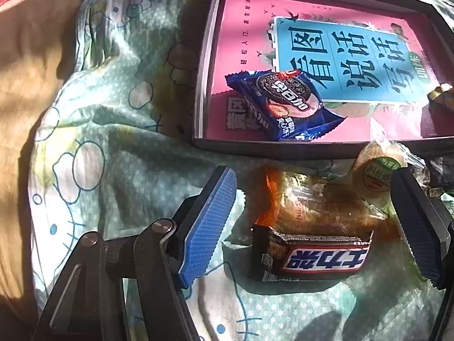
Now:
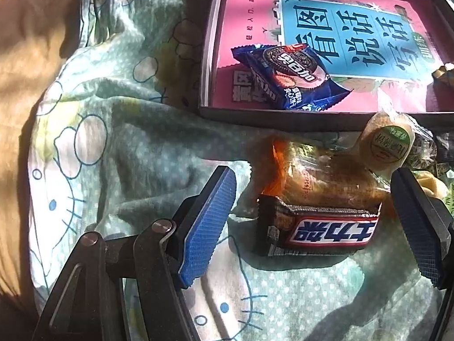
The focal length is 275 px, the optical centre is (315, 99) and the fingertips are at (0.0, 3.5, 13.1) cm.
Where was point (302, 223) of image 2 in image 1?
[295, 252]
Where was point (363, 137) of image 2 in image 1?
[355, 167]
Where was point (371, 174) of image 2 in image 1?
[363, 202]
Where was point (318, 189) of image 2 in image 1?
[310, 218]
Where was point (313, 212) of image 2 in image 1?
[305, 241]
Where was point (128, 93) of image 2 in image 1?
[124, 121]
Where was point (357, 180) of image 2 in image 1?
[349, 208]
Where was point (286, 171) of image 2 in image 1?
[279, 201]
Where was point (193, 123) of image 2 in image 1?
[188, 153]
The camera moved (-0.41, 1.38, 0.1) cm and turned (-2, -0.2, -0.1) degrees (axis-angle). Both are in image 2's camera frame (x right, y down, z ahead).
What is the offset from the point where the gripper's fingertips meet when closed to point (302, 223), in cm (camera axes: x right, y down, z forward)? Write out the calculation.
Same point in image 1: (295, 252)
Lens distortion: too large to triangulate
Estimated depth ≈ 14.5 cm
Right of the camera ≈ -0.7 cm
Down from the camera ≈ 7.0 cm
Offset = (right, down, depth) - fingertips = (-0.7, 7.0, 14.5) - (0.0, 3.5, 13.1) = (-0.7, 3.5, 1.4) cm
Would closing now pinch that exact spot? no
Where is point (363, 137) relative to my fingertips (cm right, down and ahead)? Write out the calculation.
Same point in image 1: (355, 167)
Lens distortion: too large to triangulate
Estimated depth ≈ 17.1 cm
Right of the camera = (x - centre x) * depth / focal length = (363 - 315) * 17.1 / 275 = 3.0 cm
Down from the camera = (y - centre y) * depth / focal length = (137 - 99) * 17.1 / 275 = 2.4 cm
Offset = (right, down, depth) - fingertips = (3.0, 2.4, 17.1) - (0.0, 3.5, 13.1) = (3.0, -1.1, 4.0) cm
Would closing now pinch that exact spot? no
